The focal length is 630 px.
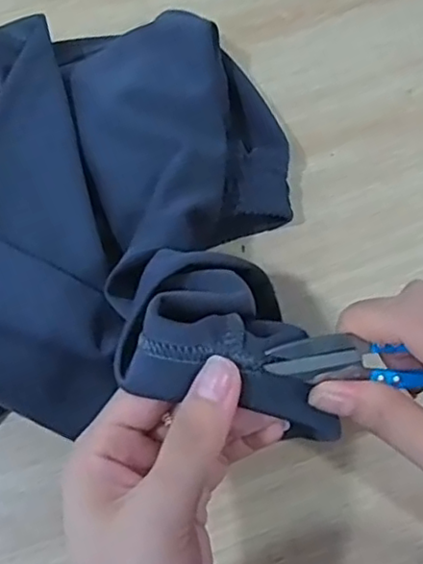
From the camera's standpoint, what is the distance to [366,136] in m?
0.432

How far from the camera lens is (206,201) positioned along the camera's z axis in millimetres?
354

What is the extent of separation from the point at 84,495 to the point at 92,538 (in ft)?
0.048

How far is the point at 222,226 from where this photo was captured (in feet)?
1.206

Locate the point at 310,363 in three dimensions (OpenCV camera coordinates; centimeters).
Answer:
(3.5, 2.9, 23.5)

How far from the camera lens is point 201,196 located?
1.150 feet

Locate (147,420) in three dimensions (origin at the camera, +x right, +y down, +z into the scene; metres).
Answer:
(-0.024, 0.050, 0.239)

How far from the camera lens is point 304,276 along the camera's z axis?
0.405 meters

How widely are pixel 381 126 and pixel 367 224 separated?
3.02 inches

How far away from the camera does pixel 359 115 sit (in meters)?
0.437

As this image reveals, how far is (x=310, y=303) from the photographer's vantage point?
401 mm

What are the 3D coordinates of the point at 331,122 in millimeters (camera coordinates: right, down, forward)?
(83, -111, 434)

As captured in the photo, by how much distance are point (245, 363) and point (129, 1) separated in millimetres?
328

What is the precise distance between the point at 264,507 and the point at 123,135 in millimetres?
225

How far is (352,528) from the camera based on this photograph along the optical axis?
1.212ft

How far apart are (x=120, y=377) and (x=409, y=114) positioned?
0.302 meters

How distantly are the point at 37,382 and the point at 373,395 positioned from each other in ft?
0.532

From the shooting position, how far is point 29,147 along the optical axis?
1.126ft
